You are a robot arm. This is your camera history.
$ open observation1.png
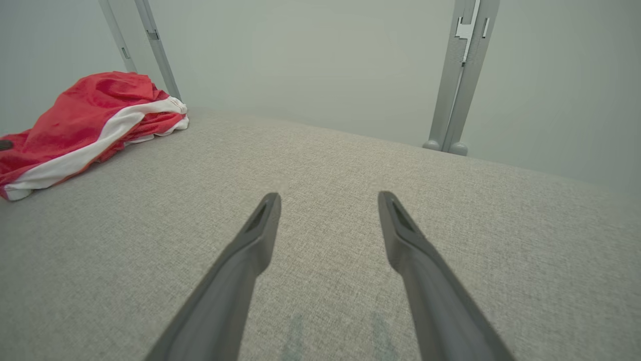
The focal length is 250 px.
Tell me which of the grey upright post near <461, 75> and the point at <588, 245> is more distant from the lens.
grey upright post near <461, 75>
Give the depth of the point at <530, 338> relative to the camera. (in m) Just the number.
0.123
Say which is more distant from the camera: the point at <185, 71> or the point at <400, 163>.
point at <185, 71>
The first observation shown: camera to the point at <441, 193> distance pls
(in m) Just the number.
0.219
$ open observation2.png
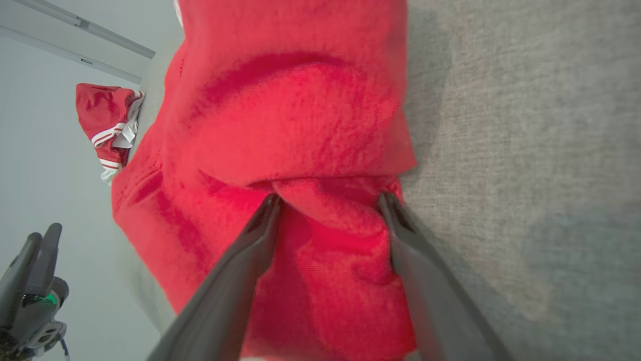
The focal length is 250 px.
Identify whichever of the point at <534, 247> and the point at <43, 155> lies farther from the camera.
point at <43, 155>
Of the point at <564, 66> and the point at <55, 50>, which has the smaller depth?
point at <564, 66>
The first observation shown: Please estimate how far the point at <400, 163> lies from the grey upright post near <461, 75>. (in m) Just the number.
0.335
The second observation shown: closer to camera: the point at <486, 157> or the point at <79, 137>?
point at <486, 157>
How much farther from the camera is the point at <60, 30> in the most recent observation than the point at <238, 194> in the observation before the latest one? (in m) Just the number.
0.418
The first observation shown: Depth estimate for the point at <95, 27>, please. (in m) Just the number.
0.634
